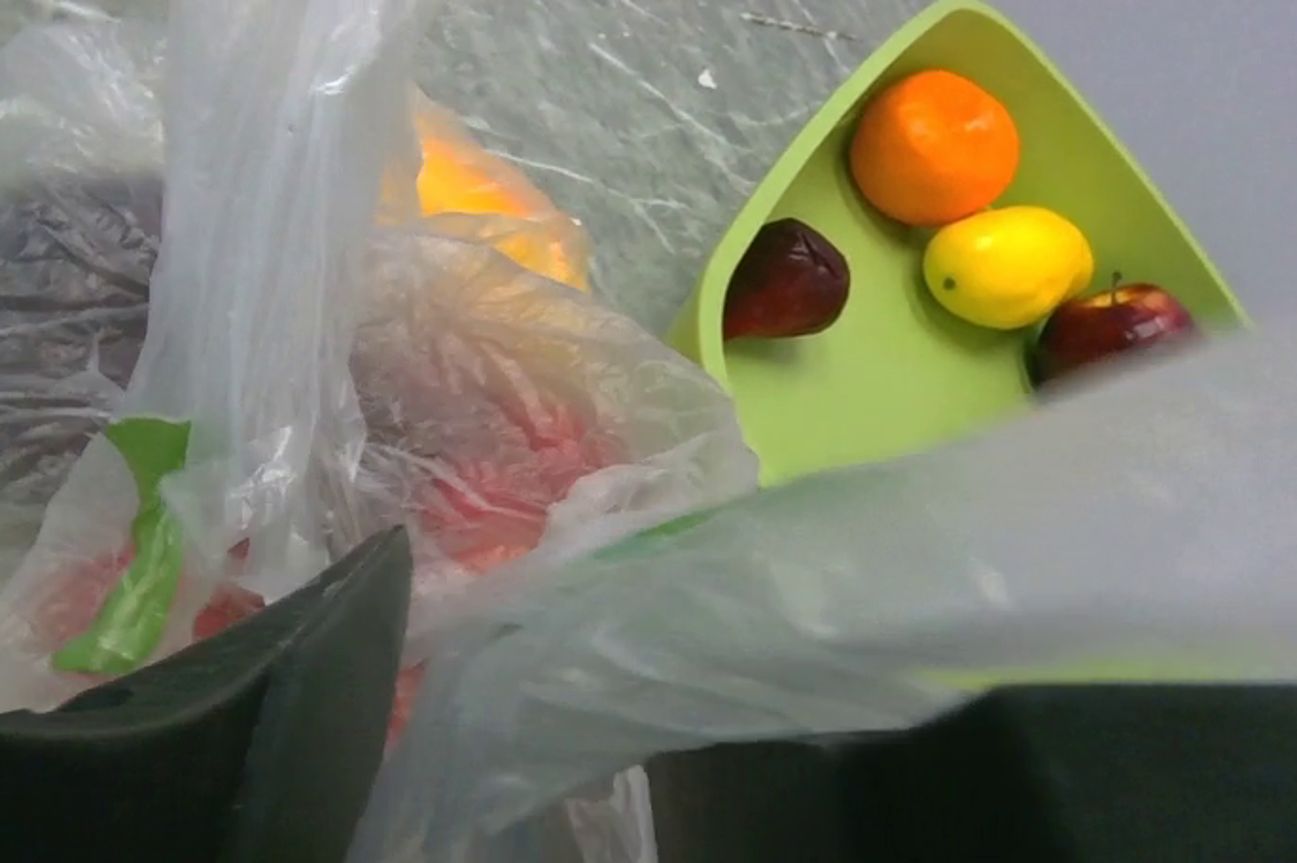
For grasp planning: is the width of the yellow fruit @ (x=1010, y=265) more than 2.6 cm?
1) Yes 2) No
Answer: 1)
Moving the maroon fruit @ (x=788, y=279) horizontally to reach the yellow fruit @ (x=1010, y=265): right or left?
1) left 2) right
Answer: 2)
right or left: where does the red fruit @ (x=1110, y=328) have to go to get to the maroon fruit @ (x=788, y=279)?
1) left 2) right
Answer: 1)
